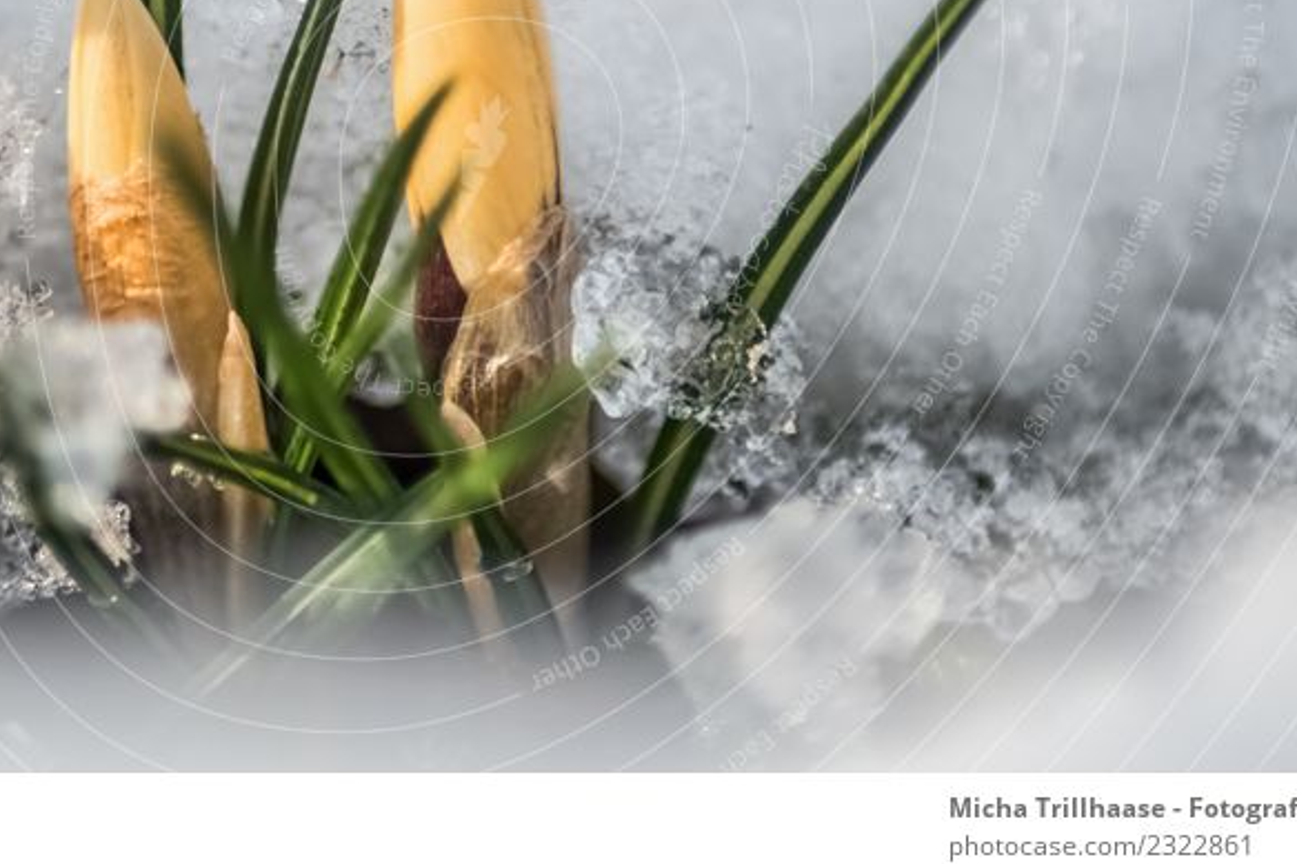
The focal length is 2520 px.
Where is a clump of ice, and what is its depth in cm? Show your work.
Location: (796, 623)
Opposite edges: (671, 662), (960, 569)
Size in pixels = sqrt((960 - 671)^2 + (662 - 569)^2) = 304 px
Actual size ≈ 1.8 cm
Depth = focal length * actual size / size in pixels = 2520 * 1.8 / 304 = 14.9 cm
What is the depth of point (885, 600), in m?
0.15
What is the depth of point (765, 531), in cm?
15.2
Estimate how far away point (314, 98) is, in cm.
15.0
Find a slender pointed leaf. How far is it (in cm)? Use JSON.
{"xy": [809, 229], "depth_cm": 14.9}
